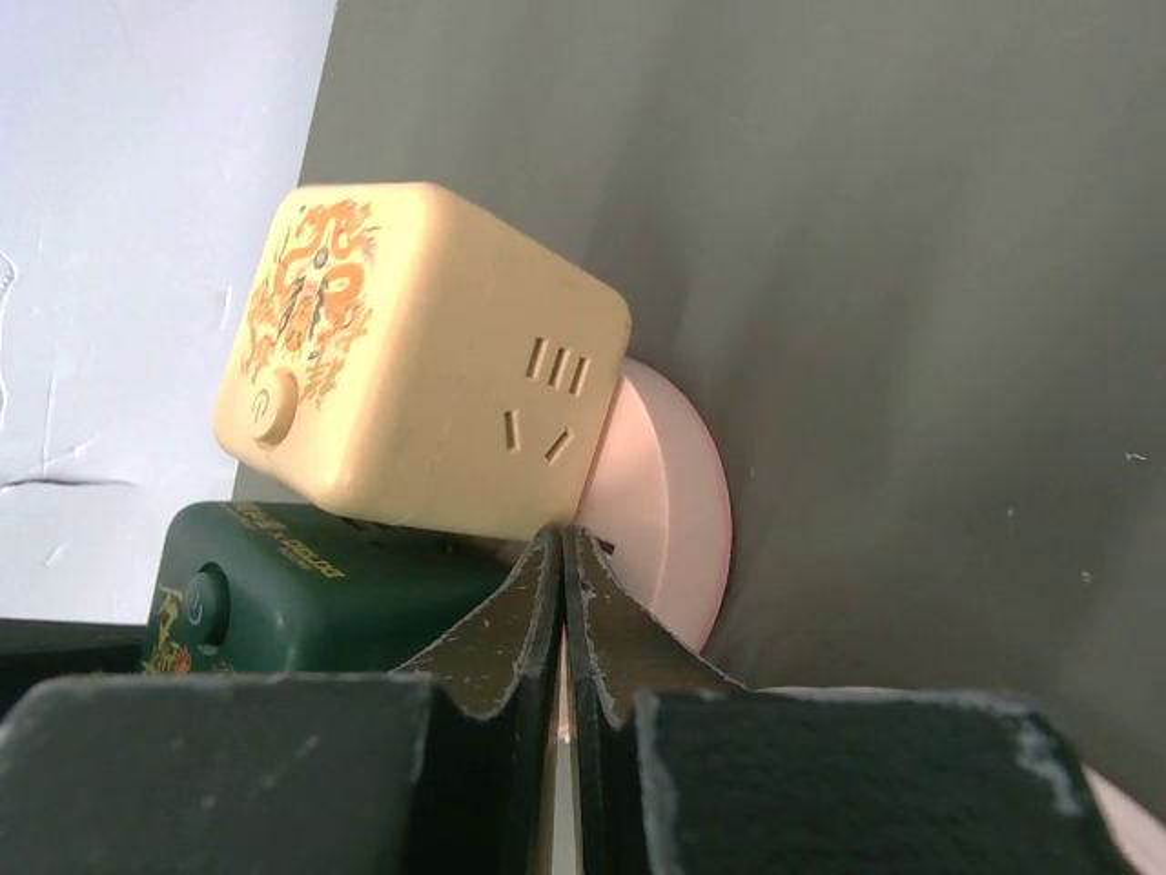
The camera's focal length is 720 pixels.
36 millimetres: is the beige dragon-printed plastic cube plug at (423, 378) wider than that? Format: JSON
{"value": true}

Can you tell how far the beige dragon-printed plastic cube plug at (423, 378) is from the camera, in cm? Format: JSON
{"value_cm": 11.7}

